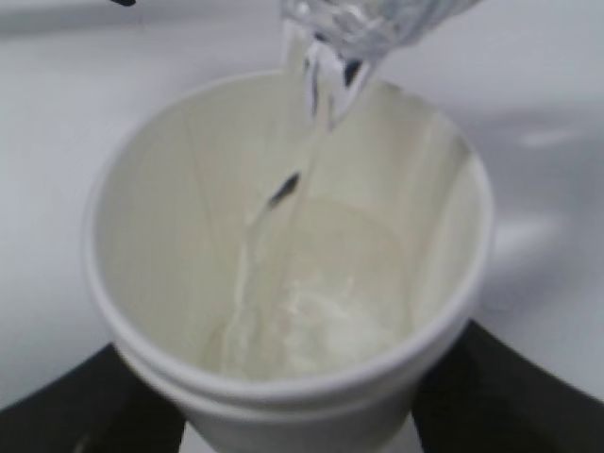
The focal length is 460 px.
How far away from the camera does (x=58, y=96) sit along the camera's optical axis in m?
0.320

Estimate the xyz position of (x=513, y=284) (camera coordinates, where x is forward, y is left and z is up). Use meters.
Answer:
(0.204, -0.092, -0.033)

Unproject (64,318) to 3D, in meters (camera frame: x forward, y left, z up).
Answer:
(0.194, 0.099, -0.045)

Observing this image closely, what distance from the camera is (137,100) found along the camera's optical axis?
31.8 cm

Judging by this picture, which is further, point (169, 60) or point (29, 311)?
point (169, 60)

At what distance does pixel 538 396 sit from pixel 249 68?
32.4 cm

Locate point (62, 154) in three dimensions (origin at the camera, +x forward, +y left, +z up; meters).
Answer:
(0.274, 0.142, 0.032)

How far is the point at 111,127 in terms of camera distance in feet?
0.966

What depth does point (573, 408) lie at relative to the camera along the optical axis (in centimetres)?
6.6

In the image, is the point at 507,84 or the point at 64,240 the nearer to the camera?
the point at 64,240

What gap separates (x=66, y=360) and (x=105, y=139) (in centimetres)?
14.9

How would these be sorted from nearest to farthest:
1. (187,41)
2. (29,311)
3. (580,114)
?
(29,311)
(580,114)
(187,41)

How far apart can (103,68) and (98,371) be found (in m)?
0.325

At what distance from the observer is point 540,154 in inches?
10.64

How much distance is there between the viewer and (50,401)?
70mm

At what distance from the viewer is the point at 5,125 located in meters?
0.296

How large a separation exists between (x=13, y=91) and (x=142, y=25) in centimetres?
12.7

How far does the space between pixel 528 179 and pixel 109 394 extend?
0.241 meters

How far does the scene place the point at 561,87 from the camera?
1.064ft

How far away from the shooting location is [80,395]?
72 mm

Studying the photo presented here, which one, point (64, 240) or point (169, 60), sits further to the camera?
point (169, 60)

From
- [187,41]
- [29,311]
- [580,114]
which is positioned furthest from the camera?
[187,41]

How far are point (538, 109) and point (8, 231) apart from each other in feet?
1.040
